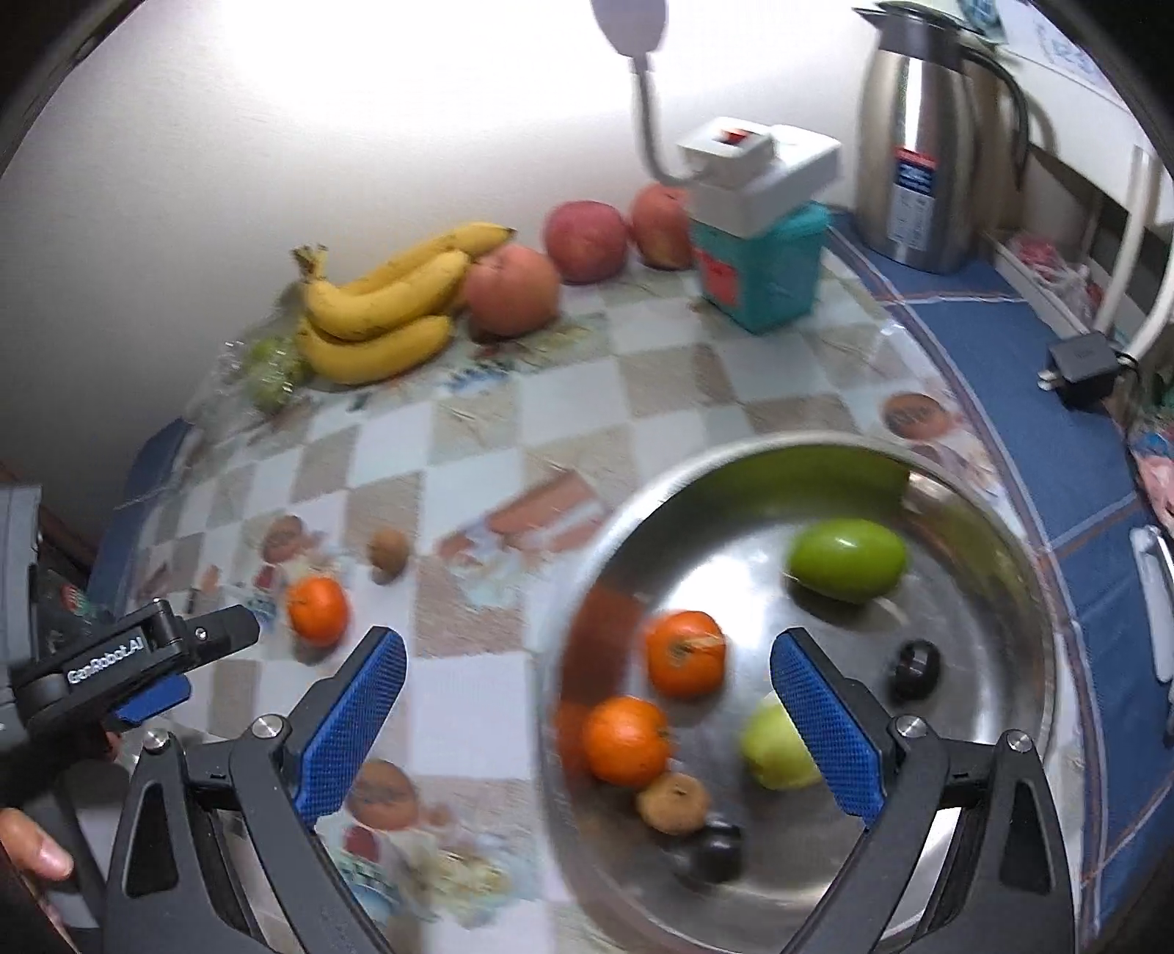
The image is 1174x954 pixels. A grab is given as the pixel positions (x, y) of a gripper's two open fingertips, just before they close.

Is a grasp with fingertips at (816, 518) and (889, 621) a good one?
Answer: Yes

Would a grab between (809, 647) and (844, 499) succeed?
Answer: Yes

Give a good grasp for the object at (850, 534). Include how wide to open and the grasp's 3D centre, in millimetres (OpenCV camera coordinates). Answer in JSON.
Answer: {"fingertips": [[817, 646], [869, 511]], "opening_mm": 74, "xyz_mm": [119, 32, 179]}

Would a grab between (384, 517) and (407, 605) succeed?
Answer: Yes

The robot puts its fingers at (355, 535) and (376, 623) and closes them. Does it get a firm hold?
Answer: No

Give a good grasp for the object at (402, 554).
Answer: [[375, 586], [419, 524]]

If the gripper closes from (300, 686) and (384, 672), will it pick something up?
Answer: No

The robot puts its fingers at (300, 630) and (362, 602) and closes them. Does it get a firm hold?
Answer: Yes

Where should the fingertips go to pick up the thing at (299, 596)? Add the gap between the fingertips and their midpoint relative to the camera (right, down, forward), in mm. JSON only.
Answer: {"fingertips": [[312, 663], [350, 569]], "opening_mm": 63, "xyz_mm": [-150, 66, 229]}

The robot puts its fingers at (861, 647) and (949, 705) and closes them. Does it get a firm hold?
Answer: Yes

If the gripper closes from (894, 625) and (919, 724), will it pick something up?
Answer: Yes

